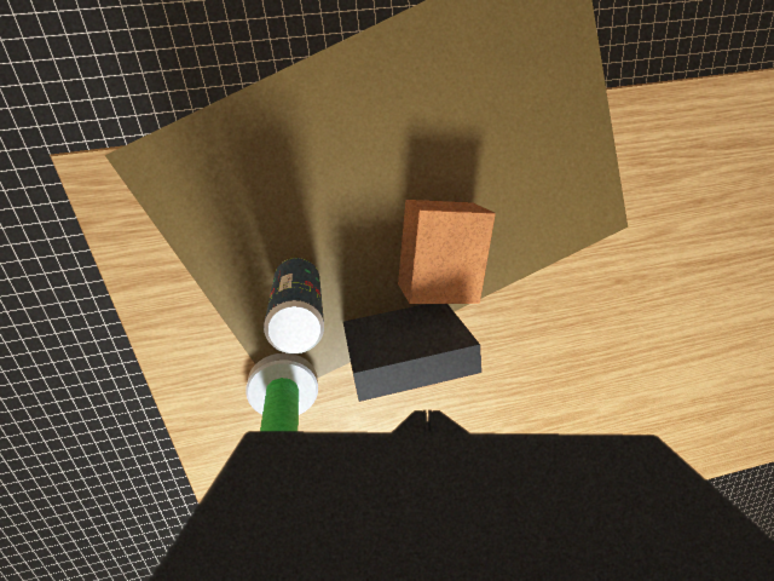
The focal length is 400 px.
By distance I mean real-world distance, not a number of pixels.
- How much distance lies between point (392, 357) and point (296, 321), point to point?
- 12 cm
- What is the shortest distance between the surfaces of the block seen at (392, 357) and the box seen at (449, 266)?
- 2 cm
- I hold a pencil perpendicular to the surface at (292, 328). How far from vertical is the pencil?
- 0°
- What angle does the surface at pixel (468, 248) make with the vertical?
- 90°
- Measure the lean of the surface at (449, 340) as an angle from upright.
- 0°
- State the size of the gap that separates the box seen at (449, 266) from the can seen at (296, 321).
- 10 cm
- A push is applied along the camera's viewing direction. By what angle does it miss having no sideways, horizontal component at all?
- 25°
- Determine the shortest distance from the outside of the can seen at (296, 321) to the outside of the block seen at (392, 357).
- 6 cm
